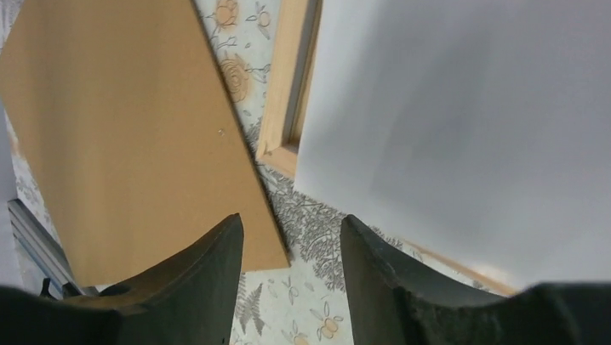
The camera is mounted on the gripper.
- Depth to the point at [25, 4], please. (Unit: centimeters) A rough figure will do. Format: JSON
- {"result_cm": 35}
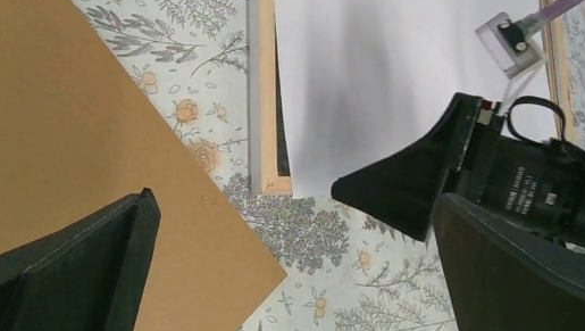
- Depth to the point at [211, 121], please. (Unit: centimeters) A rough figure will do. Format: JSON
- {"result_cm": 40}
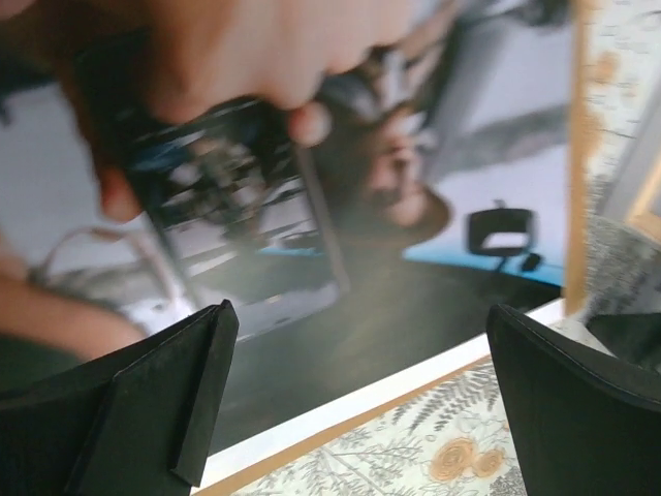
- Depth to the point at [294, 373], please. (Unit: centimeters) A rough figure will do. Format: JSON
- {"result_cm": 23}
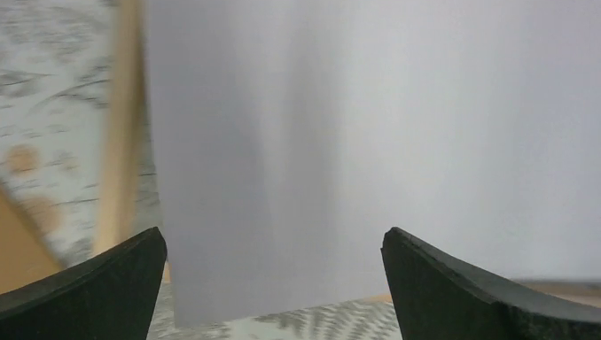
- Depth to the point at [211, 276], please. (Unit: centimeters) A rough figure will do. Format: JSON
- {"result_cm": 27}
